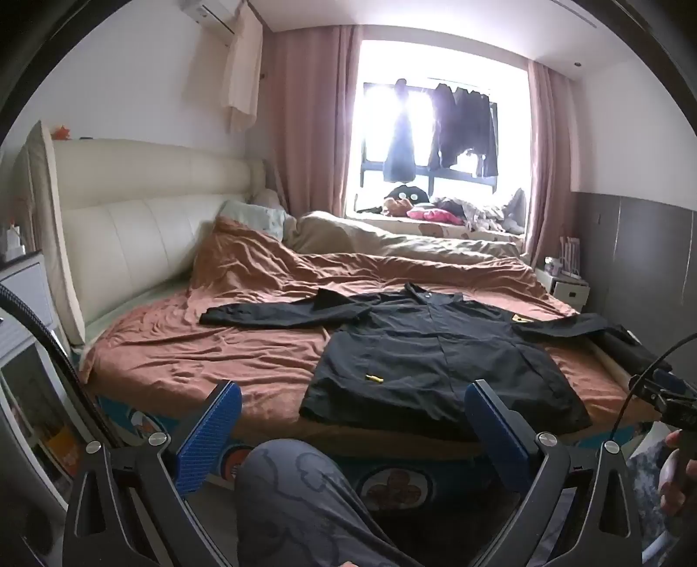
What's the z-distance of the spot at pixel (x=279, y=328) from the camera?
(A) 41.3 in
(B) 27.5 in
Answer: B
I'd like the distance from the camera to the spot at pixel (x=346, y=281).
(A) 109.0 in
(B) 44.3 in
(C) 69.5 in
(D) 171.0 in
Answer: B
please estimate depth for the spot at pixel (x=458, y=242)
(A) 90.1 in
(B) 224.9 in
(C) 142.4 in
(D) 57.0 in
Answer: D
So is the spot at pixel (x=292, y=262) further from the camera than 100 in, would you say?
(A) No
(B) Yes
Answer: A
